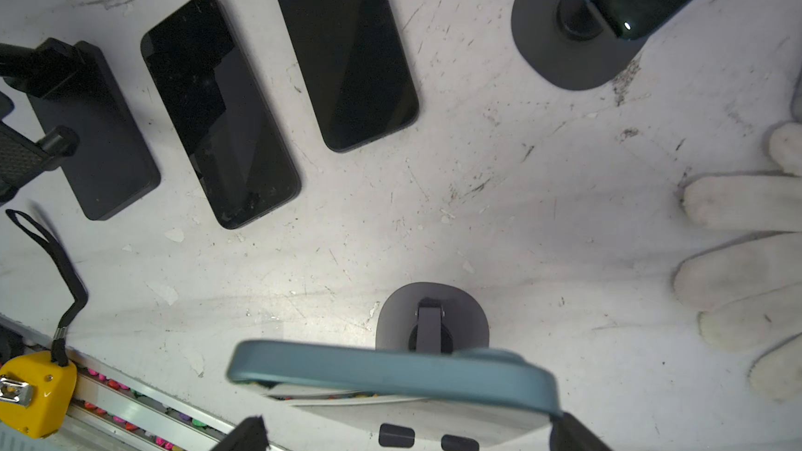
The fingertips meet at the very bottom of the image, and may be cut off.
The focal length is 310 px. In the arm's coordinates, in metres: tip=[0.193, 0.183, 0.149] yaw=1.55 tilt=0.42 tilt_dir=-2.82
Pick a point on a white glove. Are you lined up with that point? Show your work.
White glove: pixel (773, 252)
Spot straight below the gripper: (432, 316)
Gap right in the picture ≈ 0.211 m
Gap up in the picture ≈ 0.046 m
Picture right, in the arm's axes = (cos(yaw), sin(yaw)) = (cos(1.55), sin(1.55)) = (0.021, 1.000)
Picture up, in the arm's axes = (-sin(yaw), cos(yaw)) = (-1.000, 0.021)
Move = gap right · picture right + gap up · picture up = 0.211 · (0.021, 1.000) + 0.046 · (-1.000, 0.021) = (-0.042, 0.212) m
New position = tip + move = (0.193, 0.183) + (-0.042, 0.212) = (0.151, 0.395) m
Length of the move = √((-0.042)² + 0.212²) = 0.216 m
Lined up (within 0.02 m)? 0.216 ≥ 0.02, so no
